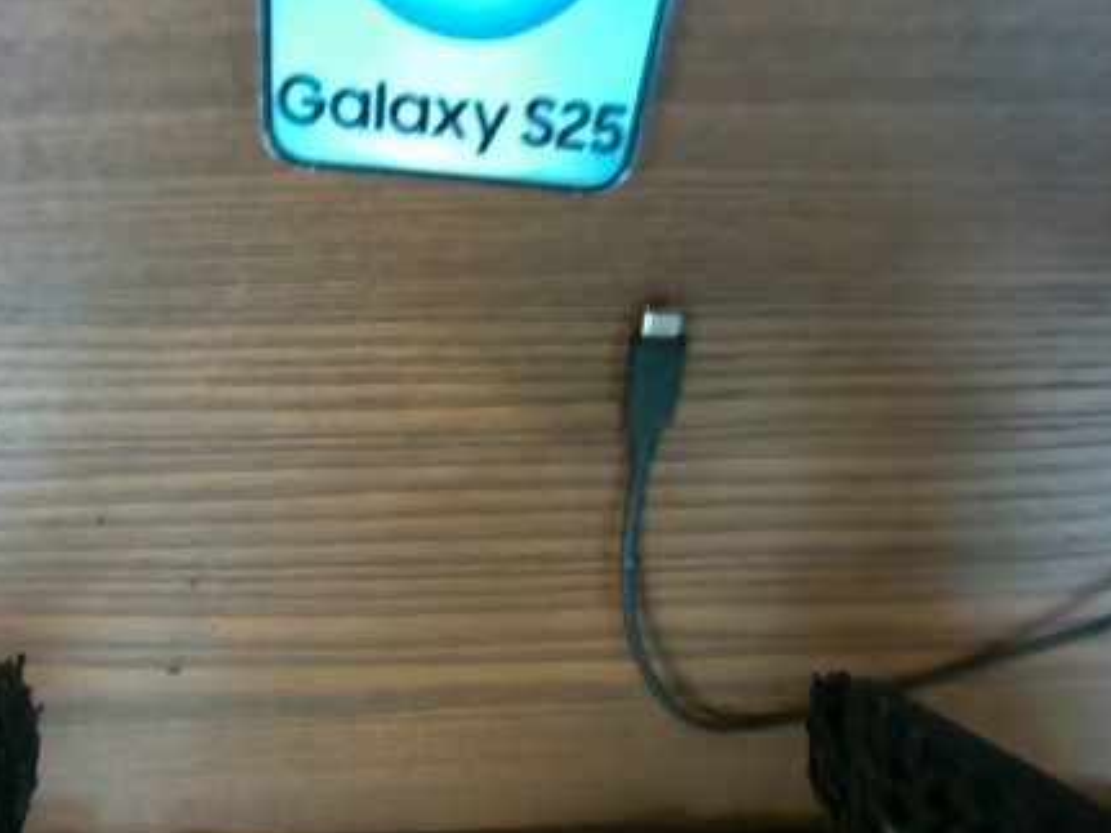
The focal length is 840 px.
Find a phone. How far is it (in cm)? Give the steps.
Position in the image: (465, 70)
Edge pixels: (264, 72), (653, 72)
Apparent span = 653 − 264 = 389 px
Physical span ≈ 6.9 cm
Depth = focal length × physical span / apparent span = 840 × 6.9 / 389 = 14.9 cm
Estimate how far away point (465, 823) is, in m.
0.306
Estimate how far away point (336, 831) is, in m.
0.308
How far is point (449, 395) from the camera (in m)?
0.196
